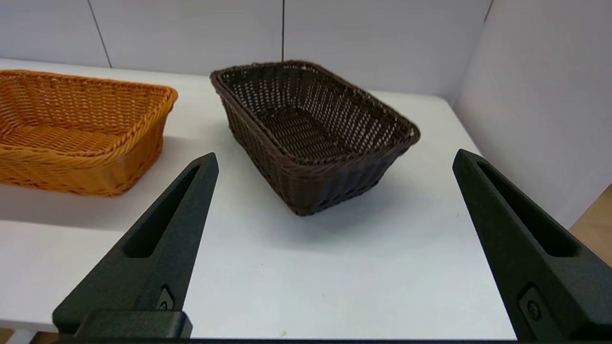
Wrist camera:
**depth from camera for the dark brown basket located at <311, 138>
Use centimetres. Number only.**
49

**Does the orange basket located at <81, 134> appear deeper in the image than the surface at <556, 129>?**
Yep

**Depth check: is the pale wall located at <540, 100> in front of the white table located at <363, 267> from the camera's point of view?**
Nope

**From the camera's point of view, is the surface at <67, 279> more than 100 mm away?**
Yep

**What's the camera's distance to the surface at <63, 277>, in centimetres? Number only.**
29

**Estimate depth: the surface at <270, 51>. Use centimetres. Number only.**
65

